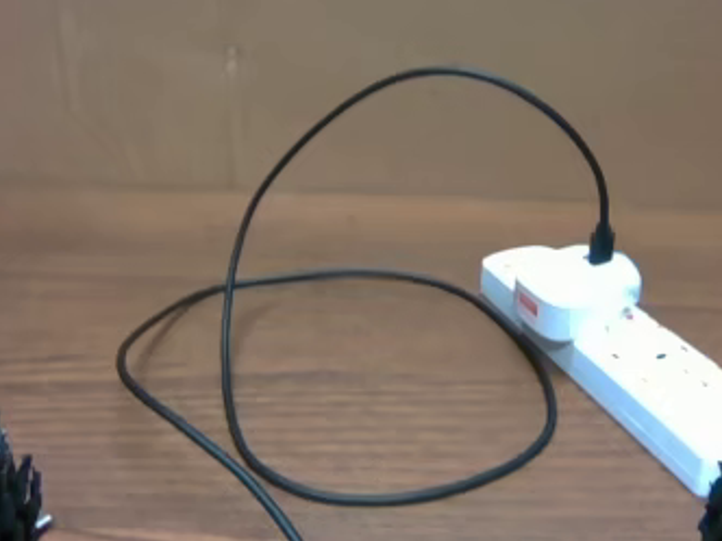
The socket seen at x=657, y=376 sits 358 mm from the camera.
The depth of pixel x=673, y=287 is 486 mm.
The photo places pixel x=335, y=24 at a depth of 569 mm.
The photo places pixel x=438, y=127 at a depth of 600 mm.
